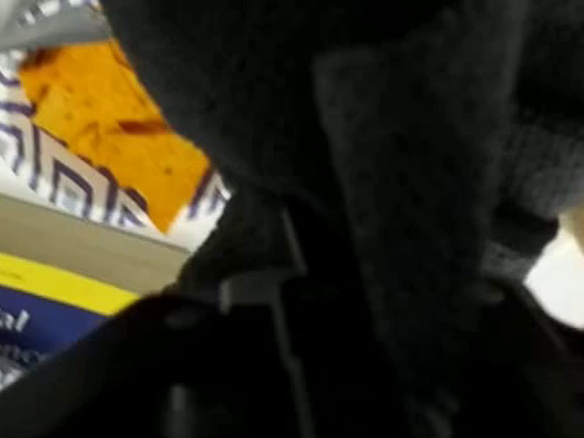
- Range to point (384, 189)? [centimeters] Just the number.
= 10.3
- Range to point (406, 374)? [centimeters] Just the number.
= 11.5
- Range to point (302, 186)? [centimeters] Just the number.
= 13.0
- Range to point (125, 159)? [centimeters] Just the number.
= 48.5
